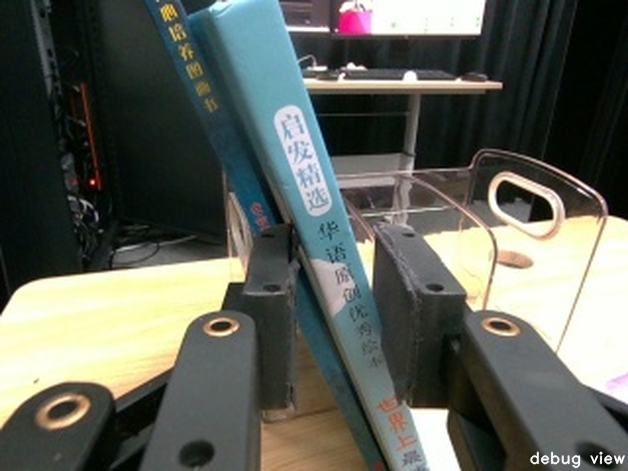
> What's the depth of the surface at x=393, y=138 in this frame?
Roughly 2.1m.
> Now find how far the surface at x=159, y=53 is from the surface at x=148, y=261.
Roughly 0.8m.
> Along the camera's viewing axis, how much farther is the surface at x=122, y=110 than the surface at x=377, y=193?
Roughly 1.3m.
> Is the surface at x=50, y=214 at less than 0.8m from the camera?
No.
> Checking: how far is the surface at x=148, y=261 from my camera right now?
Roughly 1.8m.
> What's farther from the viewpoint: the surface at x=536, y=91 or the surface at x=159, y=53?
The surface at x=536, y=91.
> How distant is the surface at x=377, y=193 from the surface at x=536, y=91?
Roughly 2.5m.
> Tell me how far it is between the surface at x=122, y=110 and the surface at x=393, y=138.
Roughly 1.2m.
